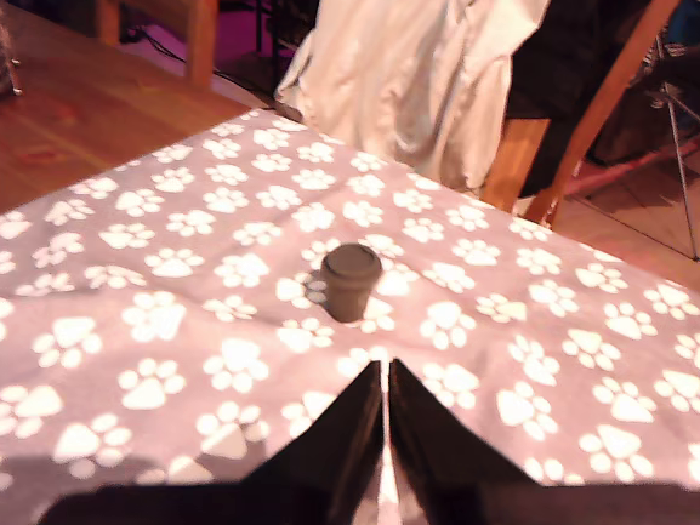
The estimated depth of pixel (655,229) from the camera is 1.835 m.
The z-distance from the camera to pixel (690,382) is 0.311 m.
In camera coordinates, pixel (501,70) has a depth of 0.514 m.
